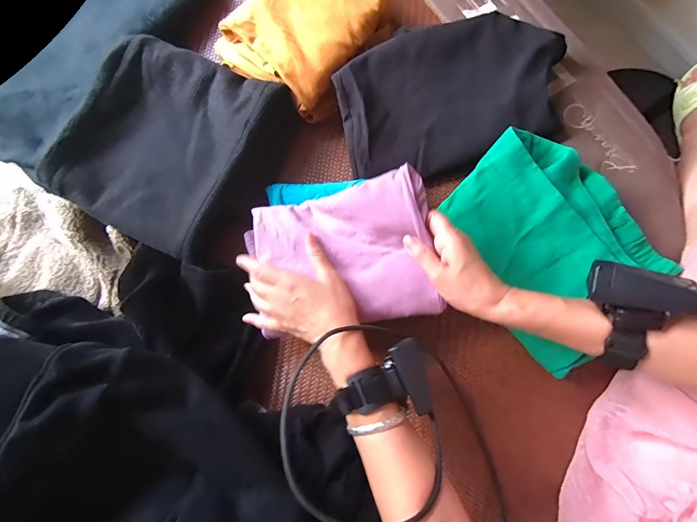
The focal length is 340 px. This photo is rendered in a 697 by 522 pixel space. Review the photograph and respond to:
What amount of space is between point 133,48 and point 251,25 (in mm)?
162

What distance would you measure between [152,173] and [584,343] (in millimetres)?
513

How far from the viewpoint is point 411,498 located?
11.15 inches

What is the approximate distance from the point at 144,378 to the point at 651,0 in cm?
138.3

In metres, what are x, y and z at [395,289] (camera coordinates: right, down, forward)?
(0.050, 0.030, 0.362)

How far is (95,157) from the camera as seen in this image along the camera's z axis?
43.2cm

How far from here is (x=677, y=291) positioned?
0.26 metres

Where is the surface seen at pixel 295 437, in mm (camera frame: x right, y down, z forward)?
(-56, 190, 362)

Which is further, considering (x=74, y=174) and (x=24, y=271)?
(x=24, y=271)

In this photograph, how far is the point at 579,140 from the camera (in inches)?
17.20

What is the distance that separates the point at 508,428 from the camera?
1.294ft

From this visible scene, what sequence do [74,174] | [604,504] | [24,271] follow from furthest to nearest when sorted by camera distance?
[24,271], [74,174], [604,504]

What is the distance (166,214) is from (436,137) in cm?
35.6

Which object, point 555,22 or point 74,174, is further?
point 555,22

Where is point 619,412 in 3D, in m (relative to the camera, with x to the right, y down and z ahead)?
(0.285, 0.160, 0.354)

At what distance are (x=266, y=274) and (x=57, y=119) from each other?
38.9 cm

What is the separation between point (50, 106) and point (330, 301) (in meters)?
0.51

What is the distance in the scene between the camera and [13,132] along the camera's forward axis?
47.4 cm

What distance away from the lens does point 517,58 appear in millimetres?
426

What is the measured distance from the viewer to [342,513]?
33.7cm

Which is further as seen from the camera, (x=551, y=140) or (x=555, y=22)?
(x=555, y=22)

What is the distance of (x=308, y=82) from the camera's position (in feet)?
1.40

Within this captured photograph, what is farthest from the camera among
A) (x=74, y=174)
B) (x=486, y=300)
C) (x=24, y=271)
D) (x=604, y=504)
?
(x=24, y=271)
